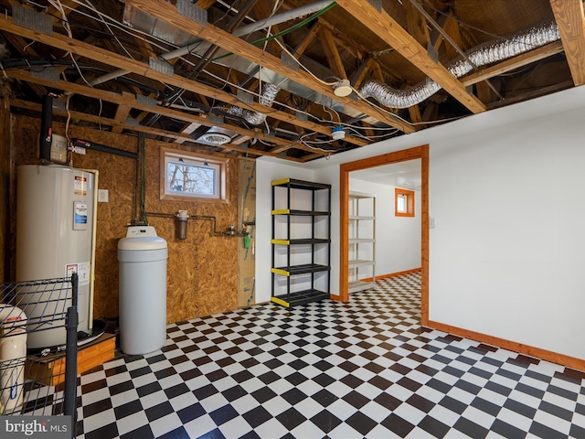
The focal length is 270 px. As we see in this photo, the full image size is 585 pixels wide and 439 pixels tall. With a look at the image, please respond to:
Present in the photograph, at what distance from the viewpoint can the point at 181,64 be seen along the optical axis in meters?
2.31

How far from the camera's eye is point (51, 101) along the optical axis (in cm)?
230

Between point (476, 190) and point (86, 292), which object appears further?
point (476, 190)

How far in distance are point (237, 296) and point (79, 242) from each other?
2.26 m

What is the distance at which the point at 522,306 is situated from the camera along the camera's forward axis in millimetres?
2811

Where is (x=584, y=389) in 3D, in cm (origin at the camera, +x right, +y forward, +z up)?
(239, 217, -139)

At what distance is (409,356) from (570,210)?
83.5 inches

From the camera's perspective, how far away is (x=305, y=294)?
4.64 m

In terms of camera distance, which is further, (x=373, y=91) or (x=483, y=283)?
(x=483, y=283)

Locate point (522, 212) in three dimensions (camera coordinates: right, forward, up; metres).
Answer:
(2.45, 2.83, 0.07)

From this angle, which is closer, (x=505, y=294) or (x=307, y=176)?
(x=505, y=294)

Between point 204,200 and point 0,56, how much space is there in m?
2.30

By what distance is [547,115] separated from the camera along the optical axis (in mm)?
2678

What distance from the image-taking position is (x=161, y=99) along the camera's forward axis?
2439mm

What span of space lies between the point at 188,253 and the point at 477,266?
367 cm

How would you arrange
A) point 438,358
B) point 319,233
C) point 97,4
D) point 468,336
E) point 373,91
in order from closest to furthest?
point 97,4
point 373,91
point 438,358
point 468,336
point 319,233

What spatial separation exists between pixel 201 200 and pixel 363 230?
3835mm

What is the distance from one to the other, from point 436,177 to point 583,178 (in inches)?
51.5

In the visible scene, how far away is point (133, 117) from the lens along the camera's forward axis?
3082 mm

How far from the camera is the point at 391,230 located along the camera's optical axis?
684 centimetres

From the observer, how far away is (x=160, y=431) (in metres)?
1.73

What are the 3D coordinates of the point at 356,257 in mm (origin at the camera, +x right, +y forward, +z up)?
(1452, 5973, -855)

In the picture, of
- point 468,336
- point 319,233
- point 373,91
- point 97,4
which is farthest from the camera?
point 319,233
